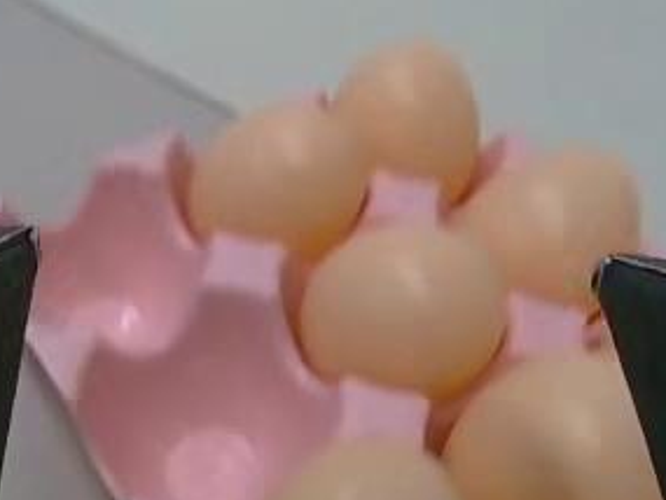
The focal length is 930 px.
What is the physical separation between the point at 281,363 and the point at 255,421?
1.3 centimetres

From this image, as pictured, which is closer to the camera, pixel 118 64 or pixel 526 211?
pixel 526 211

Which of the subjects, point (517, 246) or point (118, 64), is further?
point (118, 64)

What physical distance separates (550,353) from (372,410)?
3.7cm

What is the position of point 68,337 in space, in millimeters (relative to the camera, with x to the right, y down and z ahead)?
(-52, 17, 178)

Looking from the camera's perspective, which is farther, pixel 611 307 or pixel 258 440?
pixel 258 440

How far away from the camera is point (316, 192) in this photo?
0.686ft

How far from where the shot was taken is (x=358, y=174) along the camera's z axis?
215mm

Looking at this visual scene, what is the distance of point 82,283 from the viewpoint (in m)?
0.213

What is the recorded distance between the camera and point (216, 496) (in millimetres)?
176

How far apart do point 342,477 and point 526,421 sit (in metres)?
0.038

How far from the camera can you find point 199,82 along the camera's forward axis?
0.958 feet

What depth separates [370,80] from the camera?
239 mm

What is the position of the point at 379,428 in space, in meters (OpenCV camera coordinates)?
(0.008, 0.033, 0.173)

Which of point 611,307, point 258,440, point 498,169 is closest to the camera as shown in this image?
point 611,307

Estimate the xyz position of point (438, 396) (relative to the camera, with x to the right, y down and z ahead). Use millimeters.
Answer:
(20, 28, 184)

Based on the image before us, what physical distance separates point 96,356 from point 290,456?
4.2cm

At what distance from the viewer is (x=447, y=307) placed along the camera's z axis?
0.605ft

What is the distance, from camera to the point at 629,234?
21.9cm

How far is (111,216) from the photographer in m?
0.218

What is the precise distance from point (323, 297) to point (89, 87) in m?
0.129

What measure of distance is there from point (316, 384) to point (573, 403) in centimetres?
4.9

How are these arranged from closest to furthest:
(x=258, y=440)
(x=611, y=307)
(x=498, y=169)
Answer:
1. (x=611, y=307)
2. (x=258, y=440)
3. (x=498, y=169)
